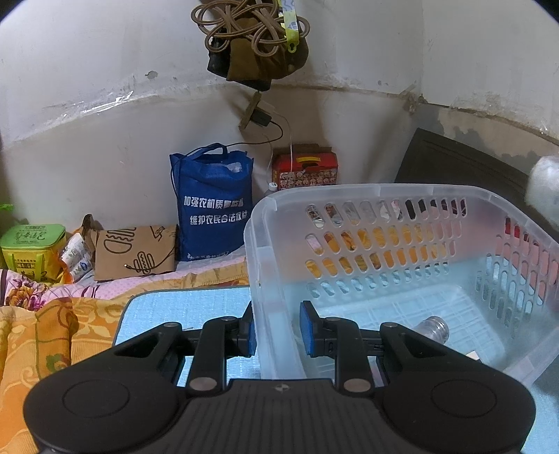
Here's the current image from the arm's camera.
depth at the brown paper bag at <135, 251> (millimeters) = 799
distance from camera to the red box at <306, 171> (millimeters) = 961
the blue bag at <213, 203> z distance from camera (millimeters) = 773
the spot at <240, 78> observed depth (millimeters) = 565
the light blue mat at <189, 311> distance from viewpoint (millimeters) = 267
which farther the spot at <208, 134> or the spot at <124, 336> = spot at <208, 134>
range delta the spot at <426, 68> minus the spot at <281, 233> (millimeters) = 687
direct distance the spot at <361, 130>–the brown paper bag at <135, 251> (millimeters) = 1018
